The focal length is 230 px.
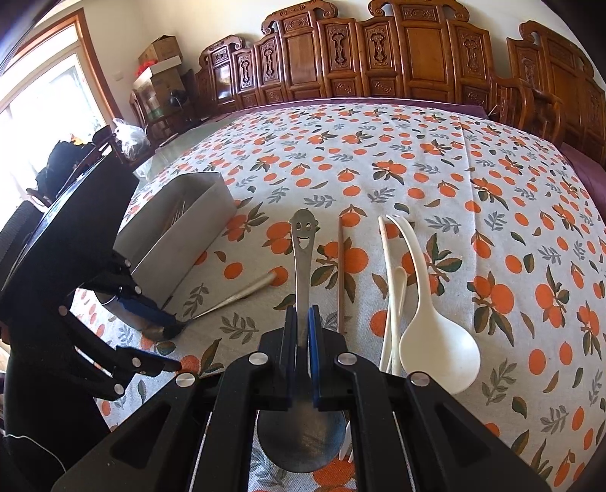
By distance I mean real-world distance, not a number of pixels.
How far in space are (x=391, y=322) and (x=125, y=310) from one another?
0.233m

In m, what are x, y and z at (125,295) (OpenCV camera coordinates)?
(-0.149, 0.040, 0.153)

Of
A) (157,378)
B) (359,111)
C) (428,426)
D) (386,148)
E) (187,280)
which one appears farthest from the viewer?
(359,111)

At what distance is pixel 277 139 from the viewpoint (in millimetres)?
452

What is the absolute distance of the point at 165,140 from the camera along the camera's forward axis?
1494 millimetres

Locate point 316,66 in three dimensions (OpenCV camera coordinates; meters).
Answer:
(0.077, -1.034, 1.057)

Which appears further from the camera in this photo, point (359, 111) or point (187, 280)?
point (359, 111)

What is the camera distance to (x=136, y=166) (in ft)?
4.613

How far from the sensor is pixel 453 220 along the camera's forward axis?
0.202 m

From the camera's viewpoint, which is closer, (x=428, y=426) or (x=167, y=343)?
(x=428, y=426)

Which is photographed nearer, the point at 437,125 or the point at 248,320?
the point at 248,320

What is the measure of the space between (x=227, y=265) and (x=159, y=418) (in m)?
0.191

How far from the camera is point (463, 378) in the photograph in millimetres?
99

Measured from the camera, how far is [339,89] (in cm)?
108.4

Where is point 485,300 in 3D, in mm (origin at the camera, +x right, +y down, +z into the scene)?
(145, 41, 140)

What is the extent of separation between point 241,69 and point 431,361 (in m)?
1.854

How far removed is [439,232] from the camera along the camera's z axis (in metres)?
0.197

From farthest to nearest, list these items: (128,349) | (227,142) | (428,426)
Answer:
(227,142)
(128,349)
(428,426)

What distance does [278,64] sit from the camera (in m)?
1.153

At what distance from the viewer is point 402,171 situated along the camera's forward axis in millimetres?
277

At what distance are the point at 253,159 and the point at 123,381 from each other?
0.395 meters

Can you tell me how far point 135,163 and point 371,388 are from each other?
2.017 m

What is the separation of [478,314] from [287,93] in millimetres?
1525
